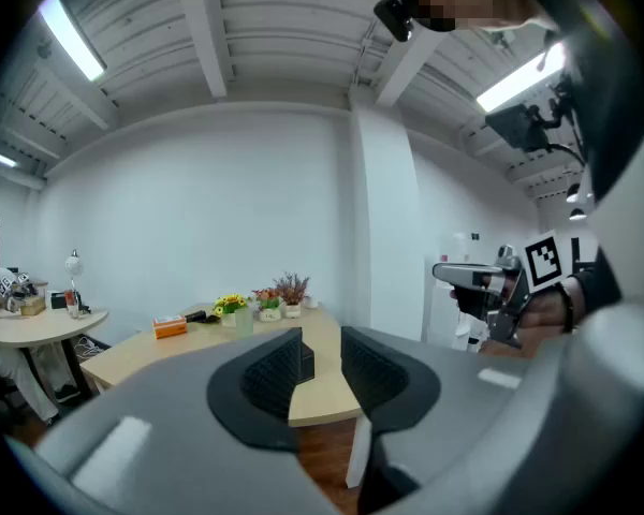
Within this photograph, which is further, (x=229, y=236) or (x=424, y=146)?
(x=424, y=146)

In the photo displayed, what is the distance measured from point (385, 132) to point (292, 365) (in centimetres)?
177.2

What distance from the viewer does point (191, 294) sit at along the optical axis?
1095 mm

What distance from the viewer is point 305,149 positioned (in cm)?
128.1

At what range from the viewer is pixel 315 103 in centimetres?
118.9

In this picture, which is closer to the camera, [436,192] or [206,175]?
[206,175]

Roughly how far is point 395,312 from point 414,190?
1.06m

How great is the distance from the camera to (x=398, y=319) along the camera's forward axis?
1.20 meters

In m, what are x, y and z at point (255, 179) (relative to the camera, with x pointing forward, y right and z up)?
(1.204, -0.546, 0.641)

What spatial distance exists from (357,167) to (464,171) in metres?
1.89

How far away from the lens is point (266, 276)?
1.23 m

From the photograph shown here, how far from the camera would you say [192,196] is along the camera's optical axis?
1093 millimetres

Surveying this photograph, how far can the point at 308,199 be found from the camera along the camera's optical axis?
1.30 metres

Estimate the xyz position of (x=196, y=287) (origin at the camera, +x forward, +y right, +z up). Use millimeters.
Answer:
(1108, -1003, -243)

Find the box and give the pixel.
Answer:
[306,362]

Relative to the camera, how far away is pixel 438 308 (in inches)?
52.16

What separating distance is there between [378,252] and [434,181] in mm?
1317

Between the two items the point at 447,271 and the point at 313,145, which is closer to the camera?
the point at 447,271
